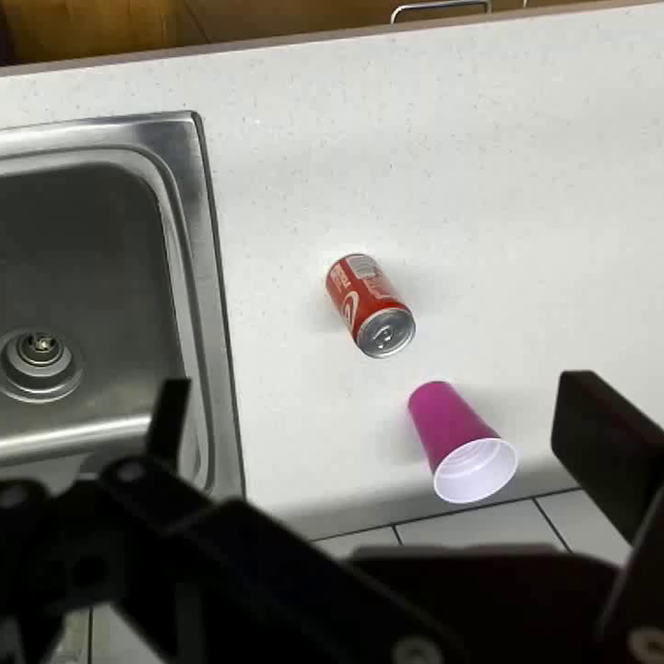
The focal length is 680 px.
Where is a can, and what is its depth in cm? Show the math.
Pixel: (375, 314)
Edge pixels: (345, 320), (393, 288)
Apparent size = sqrt((393 - 345)^2 + (320 - 288)^2) = 58 px
True size ≈ 5.3 cm
Distance from the camera = focal length * true size / apparent size = 680 * 5.3 / 58 = 62.1 cm
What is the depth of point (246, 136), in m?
0.578
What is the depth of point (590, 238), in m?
0.701
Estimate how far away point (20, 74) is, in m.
0.513
